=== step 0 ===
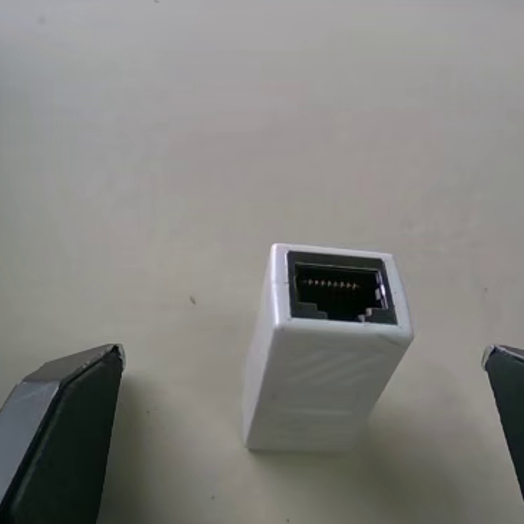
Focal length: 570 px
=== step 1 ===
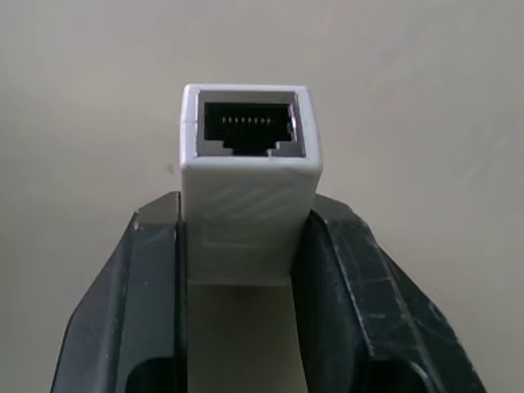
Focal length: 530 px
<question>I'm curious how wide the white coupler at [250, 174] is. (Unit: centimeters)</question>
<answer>roughly 2.0 cm</answer>
